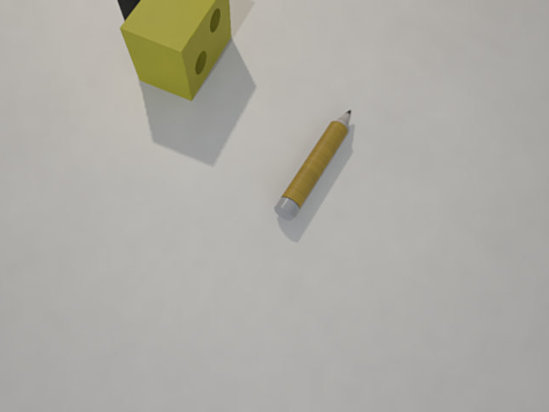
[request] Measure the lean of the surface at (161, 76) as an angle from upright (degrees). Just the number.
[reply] 0
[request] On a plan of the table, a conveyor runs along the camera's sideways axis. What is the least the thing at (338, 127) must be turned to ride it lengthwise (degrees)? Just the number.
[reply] 59
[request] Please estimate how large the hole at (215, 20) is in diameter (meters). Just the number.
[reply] 0.017
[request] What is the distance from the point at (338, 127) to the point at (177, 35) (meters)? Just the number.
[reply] 0.123
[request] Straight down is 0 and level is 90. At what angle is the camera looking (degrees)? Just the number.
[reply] 22
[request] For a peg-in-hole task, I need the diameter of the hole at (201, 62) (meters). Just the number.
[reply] 0.017
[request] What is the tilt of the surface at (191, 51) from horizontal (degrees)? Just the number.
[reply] 90
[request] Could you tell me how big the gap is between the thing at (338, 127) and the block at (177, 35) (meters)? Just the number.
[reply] 0.097
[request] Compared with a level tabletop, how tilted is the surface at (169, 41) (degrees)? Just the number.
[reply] 1
